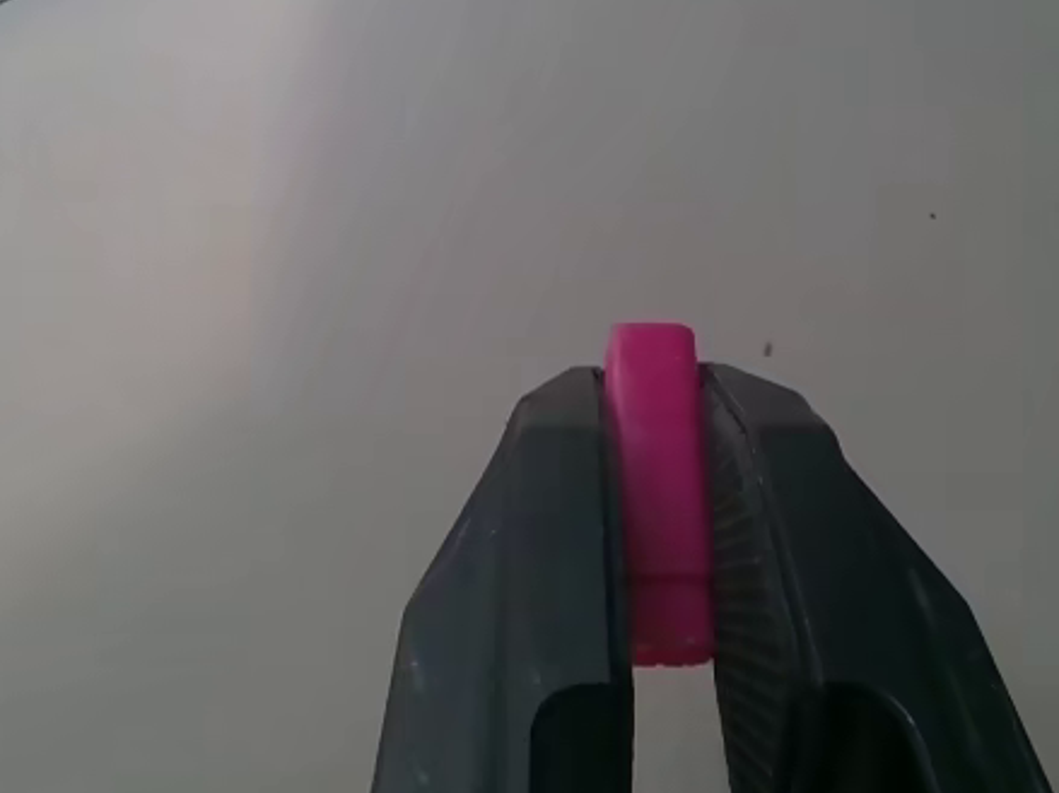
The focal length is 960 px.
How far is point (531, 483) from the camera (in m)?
0.073
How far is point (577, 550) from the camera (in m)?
0.067
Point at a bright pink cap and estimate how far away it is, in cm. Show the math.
Position in the image: (652, 365)
Edge pixels: (647, 325), (673, 663)
Apparent span = √((673 - 647)² + (663 - 325)²) = 339 px
Real span ≈ 3.2 cm
Depth = focal length · real span / apparent span = 960 · 3.2 / 339 = 9.1 cm
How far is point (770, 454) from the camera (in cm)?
7.4
